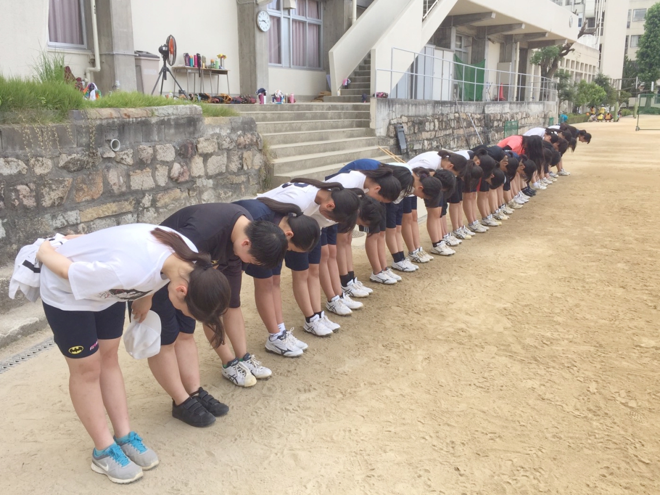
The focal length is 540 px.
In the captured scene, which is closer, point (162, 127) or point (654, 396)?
point (654, 396)

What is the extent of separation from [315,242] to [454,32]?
16.6 metres

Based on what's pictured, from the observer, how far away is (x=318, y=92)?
489 inches

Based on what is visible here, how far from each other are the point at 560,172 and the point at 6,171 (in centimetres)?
1078

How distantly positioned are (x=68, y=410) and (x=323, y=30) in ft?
37.8

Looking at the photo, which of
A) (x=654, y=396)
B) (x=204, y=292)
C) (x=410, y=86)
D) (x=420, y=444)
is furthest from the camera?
(x=410, y=86)

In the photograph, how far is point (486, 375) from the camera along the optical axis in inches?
121

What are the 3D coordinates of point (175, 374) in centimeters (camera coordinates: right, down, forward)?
(-72, 59, 251)

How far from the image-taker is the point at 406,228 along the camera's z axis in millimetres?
5238

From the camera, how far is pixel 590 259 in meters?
5.41

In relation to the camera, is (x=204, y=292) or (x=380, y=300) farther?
(x=380, y=300)

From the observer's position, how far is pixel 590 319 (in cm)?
390

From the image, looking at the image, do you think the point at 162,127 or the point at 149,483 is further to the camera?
the point at 162,127

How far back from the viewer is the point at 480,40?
1912 cm

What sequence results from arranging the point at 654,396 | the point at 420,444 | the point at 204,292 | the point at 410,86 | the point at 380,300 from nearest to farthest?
the point at 204,292 < the point at 420,444 < the point at 654,396 < the point at 380,300 < the point at 410,86

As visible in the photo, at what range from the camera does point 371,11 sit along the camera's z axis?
1203 centimetres

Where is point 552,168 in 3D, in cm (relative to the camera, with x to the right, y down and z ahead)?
(481, -172, 1166)

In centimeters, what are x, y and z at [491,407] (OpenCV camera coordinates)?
(82, 82, 274)

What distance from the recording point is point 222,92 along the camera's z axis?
9.74 m

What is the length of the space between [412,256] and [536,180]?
5617mm

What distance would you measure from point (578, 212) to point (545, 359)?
5.07 meters

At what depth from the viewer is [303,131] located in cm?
840

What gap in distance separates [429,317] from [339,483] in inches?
77.5
